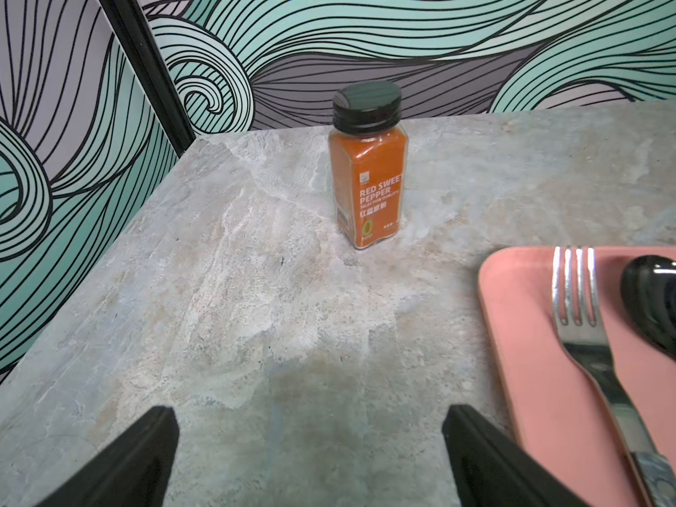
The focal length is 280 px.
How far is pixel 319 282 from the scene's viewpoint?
0.711ft

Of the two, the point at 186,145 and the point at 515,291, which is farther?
the point at 186,145

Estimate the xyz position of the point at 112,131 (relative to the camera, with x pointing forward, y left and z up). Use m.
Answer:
(0.321, 0.275, 0.140)

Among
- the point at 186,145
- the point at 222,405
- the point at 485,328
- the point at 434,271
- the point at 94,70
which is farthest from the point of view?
the point at 186,145

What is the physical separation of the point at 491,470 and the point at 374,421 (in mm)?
89

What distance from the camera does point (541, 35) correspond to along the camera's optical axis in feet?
1.122

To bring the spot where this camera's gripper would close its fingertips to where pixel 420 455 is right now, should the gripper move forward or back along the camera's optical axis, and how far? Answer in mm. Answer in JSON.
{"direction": "forward", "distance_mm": 50}

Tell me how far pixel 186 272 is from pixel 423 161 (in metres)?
0.258

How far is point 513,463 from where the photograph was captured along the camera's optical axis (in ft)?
0.233

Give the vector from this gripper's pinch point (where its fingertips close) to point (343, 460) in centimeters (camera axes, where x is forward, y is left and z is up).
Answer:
(5.0, -1.1, -4.7)

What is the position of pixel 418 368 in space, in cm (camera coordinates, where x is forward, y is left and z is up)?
(17.2, -4.6, -6.3)

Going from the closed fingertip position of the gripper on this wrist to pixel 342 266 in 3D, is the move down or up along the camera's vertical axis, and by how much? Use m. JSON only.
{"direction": "up", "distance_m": 0.041}

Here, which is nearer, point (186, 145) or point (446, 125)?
point (446, 125)

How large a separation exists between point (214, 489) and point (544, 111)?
457 mm

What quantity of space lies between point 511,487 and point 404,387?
0.325 ft

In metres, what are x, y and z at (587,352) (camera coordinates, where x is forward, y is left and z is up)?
(0.168, -0.135, -0.051)

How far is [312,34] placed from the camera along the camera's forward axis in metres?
0.343

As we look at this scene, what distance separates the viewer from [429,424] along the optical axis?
0.153 meters

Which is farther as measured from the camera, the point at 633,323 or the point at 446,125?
the point at 446,125

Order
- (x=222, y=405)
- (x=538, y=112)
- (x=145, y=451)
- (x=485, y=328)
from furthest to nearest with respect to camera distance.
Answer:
1. (x=538, y=112)
2. (x=485, y=328)
3. (x=222, y=405)
4. (x=145, y=451)

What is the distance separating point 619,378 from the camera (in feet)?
0.531

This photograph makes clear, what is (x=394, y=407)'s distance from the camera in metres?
0.159

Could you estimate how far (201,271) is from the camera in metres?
0.234

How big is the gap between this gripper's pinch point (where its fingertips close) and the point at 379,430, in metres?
0.075

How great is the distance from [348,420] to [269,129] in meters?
0.373

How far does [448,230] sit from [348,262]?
0.086m

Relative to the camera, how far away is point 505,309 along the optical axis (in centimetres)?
19.0
